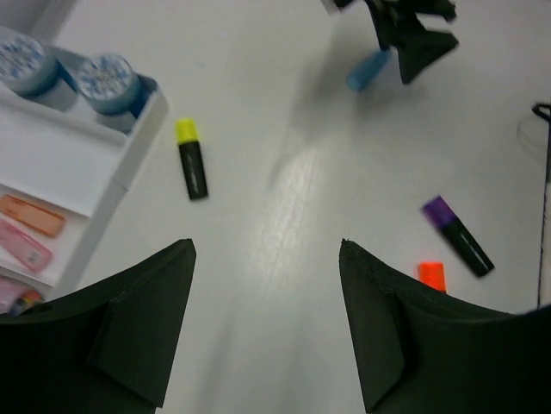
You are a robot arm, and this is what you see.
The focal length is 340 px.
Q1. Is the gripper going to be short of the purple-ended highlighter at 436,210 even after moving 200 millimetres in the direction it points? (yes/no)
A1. no

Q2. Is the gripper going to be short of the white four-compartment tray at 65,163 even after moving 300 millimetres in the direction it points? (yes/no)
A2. no

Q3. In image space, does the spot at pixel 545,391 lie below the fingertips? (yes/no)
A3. yes

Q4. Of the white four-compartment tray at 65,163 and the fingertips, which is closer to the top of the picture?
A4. the white four-compartment tray at 65,163

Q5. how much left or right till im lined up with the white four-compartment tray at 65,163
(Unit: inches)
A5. 10.2 to the left

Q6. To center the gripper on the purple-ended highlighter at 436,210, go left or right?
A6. right

